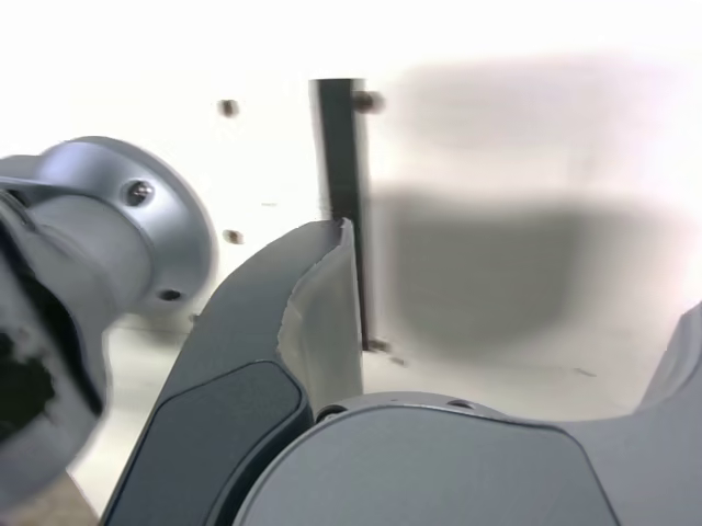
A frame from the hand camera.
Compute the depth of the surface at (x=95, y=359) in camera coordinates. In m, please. About 0.180 m from the camera.
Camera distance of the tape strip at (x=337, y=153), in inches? Somewhere near 7.6 in.
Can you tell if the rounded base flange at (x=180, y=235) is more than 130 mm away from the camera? yes
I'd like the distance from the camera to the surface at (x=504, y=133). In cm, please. Estimated at 17.5 cm.
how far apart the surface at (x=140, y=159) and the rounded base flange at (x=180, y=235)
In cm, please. About 4.0 cm.
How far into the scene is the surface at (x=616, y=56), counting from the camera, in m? I'd estimate 0.154 m.
